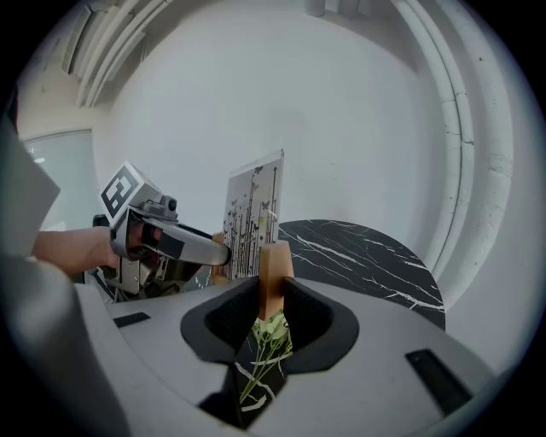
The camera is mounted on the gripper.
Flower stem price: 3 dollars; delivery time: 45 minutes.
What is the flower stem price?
3 dollars
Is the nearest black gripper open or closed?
Closed on a wooden piece
Using depth, how far is pixel <231, 104> from pixel <272, 320> (cm)?
It's about 88.3 cm.
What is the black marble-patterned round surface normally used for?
It is normally used as a tabletop for putting things on.
how far away is pixel <231, 104> from the camera in this shot
Use cm.
I'd estimate 54.2 cm.
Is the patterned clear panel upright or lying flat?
Upright
Assess if pixel <272, 320> is at a larger distance from the camera than the panel at <253, 218>. (yes/no)
yes
